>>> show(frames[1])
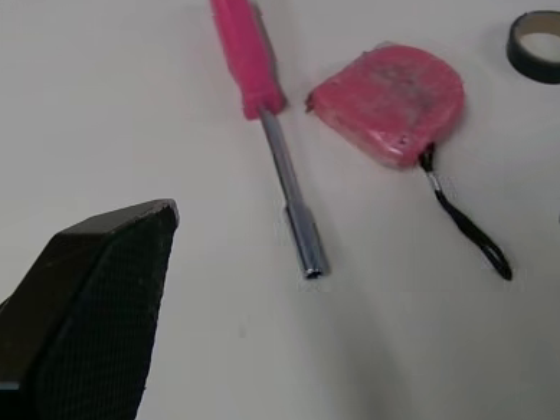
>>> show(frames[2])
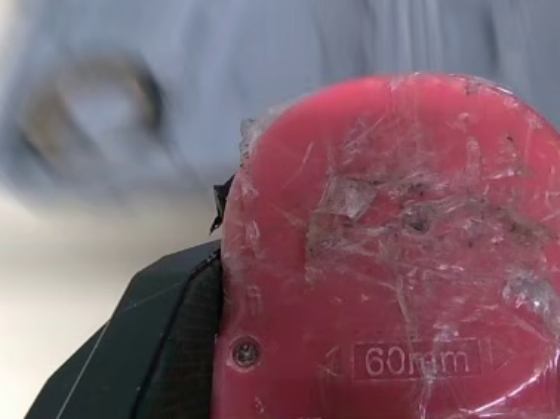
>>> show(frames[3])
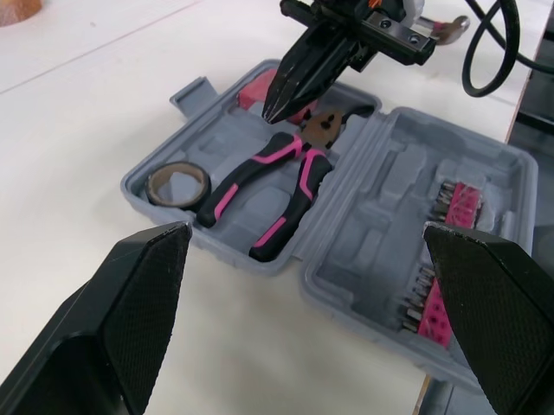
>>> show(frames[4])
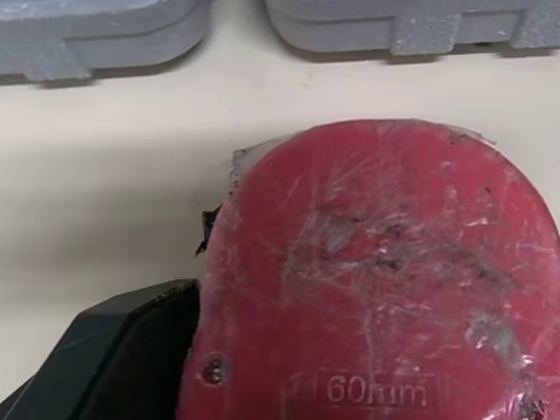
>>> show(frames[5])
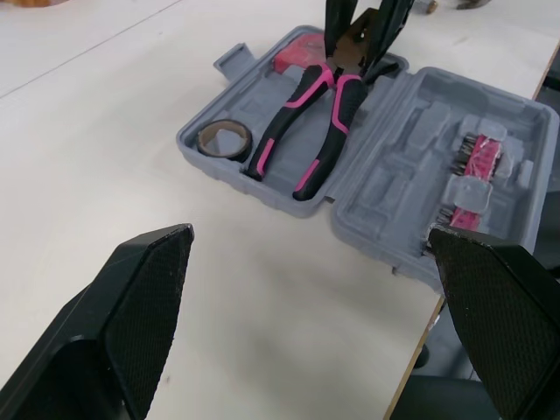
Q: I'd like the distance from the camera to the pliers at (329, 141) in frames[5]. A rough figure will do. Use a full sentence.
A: The camera sees the pliers at (329, 141) in frames[5] at a depth of 25 centimeters.
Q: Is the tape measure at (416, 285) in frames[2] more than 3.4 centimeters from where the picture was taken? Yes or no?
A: yes
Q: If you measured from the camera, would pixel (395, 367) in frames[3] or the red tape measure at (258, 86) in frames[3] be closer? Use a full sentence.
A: Checking pixel (395, 367) in frames[3] against the red tape measure at (258, 86) in frames[3], the one with less depth is pixel (395, 367) in frames[3].
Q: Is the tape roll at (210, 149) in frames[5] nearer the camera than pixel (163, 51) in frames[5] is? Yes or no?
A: yes
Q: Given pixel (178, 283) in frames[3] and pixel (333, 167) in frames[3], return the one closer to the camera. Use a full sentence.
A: Looking at pixel (178, 283) in frames[3] and pixel (333, 167) in frames[3], what sits nearer the lens is pixel (178, 283) in frames[3].
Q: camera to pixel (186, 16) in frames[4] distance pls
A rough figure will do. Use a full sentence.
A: Pixel (186, 16) in frames[4] sits 12 centimeters from the camera.
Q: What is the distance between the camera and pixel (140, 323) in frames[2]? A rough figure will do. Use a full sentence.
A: From where the picture was taken, pixel (140, 323) in frames[2] is about 7 centimeters away.
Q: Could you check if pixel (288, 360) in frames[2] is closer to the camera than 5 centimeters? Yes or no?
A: no
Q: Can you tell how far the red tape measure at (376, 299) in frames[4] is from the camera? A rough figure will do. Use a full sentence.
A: By my estimate, the red tape measure at (376, 299) in frames[4] is 8 centimeters from the camera.
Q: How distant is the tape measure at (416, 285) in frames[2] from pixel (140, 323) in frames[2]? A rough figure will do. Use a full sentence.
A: A string stretched from pixel (140, 323) in frames[2] to the tape measure at (416, 285) in frames[2] would measure 4 centimeters.
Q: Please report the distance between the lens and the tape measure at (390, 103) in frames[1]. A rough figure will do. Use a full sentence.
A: The z-distance from the camera to the tape measure at (390, 103) in frames[1] is 25 centimeters.
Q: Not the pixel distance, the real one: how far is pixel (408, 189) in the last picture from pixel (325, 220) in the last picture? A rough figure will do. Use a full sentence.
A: The distance separating pixel (408, 189) in the last picture and pixel (325, 220) in the last picture is roughly 7 centimeters.
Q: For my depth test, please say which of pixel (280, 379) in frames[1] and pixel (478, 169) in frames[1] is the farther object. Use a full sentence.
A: Between pixel (280, 379) in frames[1] and pixel (478, 169) in frames[1], the one lying at greater depth is pixel (478, 169) in frames[1].
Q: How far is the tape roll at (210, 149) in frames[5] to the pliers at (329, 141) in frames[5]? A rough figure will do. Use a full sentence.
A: The Euclidean distance from the tape roll at (210, 149) in frames[5] to the pliers at (329, 141) in frames[5] measures 9 centimeters.
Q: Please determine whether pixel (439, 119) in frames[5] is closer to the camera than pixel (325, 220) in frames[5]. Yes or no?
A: no
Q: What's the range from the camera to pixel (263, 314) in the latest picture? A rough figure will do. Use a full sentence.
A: The depth of pixel (263, 314) in the latest picture is 20 centimeters.
